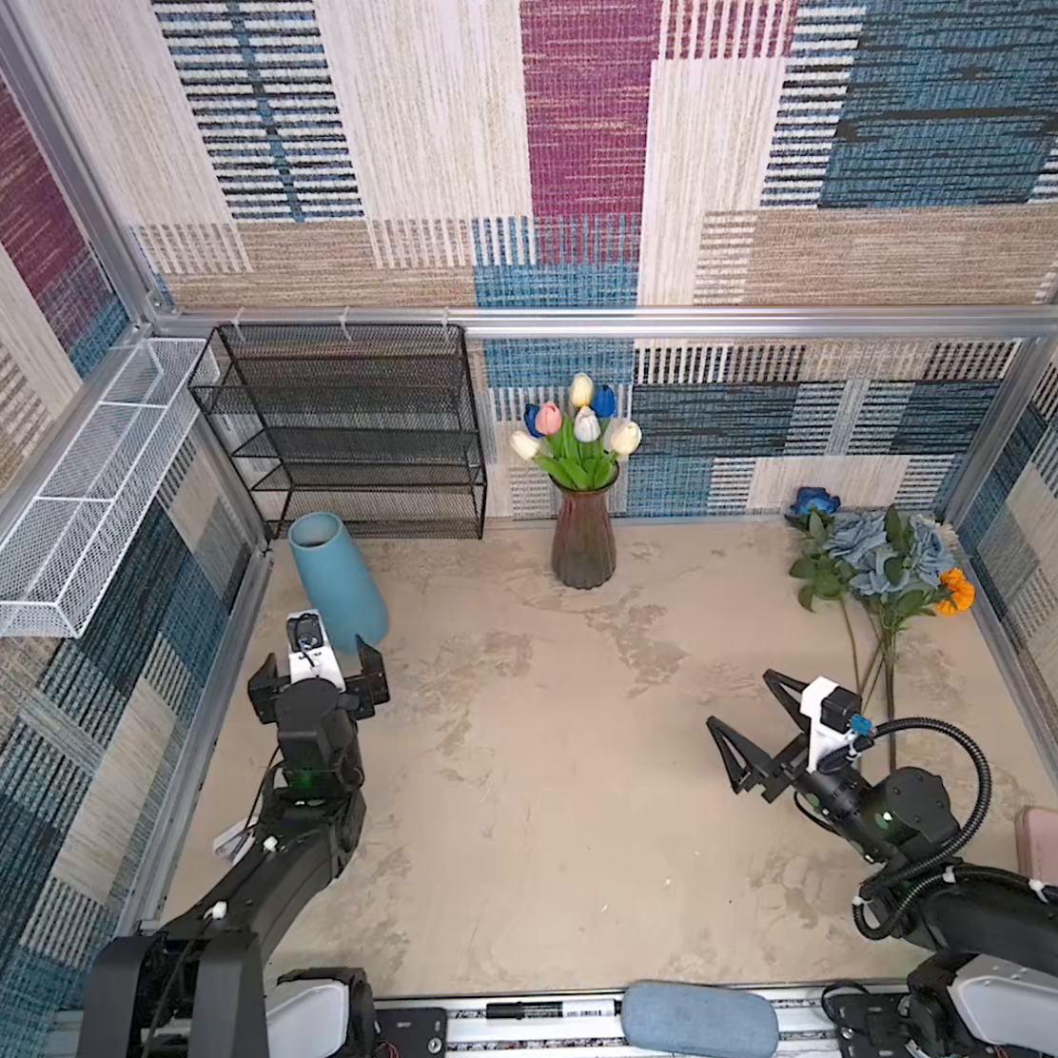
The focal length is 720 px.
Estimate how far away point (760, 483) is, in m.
1.24
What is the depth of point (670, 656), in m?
1.06
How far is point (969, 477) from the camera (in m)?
1.20
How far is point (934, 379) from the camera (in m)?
1.09
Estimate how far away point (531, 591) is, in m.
1.15
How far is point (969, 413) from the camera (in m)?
1.14
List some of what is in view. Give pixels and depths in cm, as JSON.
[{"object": "orange artificial flower", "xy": [961, 596], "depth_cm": 109.8}, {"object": "dark blue artificial rose", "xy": [810, 499], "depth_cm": 121.0}]
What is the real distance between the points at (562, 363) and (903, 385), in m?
0.52
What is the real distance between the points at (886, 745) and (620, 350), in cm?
66.1
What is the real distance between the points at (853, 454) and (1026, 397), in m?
0.25
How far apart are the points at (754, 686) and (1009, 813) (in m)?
0.35
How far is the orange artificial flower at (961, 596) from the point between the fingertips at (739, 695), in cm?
52.6
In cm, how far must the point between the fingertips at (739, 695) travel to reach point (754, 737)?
7.1
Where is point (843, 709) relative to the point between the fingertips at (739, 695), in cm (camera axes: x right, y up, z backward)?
6.6, 0.6, 12.8
